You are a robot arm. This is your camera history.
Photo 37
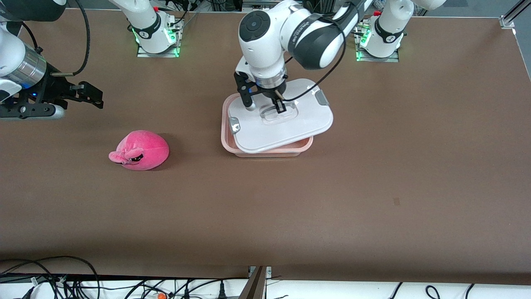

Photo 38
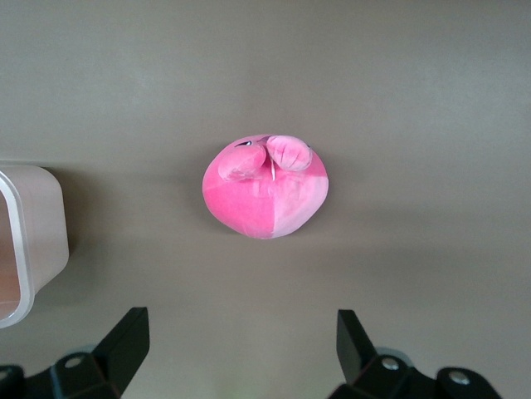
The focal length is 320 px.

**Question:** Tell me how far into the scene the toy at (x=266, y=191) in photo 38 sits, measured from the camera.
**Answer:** Somewhere near 40.2 centimeters.

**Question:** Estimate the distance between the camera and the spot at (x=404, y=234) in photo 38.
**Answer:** I'd estimate 56.9 centimeters.

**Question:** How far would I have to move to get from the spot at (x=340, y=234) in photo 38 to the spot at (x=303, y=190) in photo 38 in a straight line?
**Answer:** They're about 18.3 centimeters apart.

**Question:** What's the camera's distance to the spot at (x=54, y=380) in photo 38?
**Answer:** 9.9 centimeters or so.

